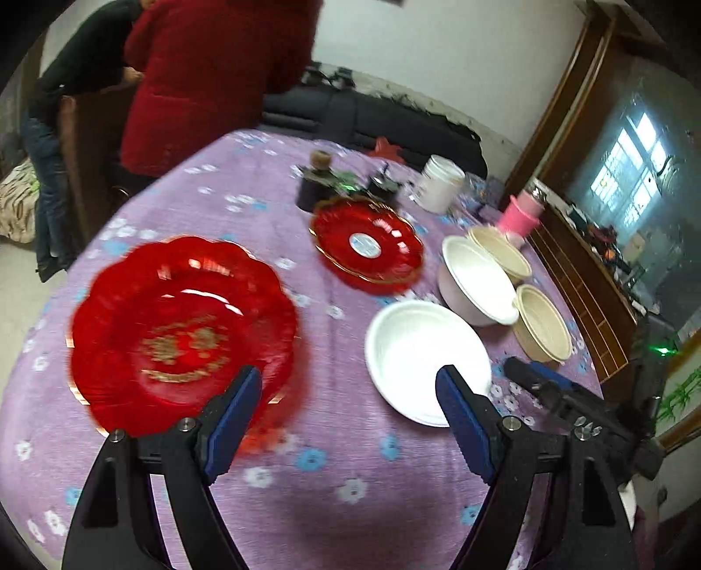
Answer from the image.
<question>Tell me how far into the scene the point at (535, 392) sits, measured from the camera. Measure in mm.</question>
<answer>about 156 mm</answer>
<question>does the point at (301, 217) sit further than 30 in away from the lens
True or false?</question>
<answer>false</answer>
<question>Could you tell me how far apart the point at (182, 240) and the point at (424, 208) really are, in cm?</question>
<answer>about 47.1 cm</answer>
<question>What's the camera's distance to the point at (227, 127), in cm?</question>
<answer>about 56.1 cm</answer>
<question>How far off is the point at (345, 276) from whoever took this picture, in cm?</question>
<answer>about 33.2 cm</answer>
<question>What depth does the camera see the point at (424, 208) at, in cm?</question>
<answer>about 54.1 cm</answer>
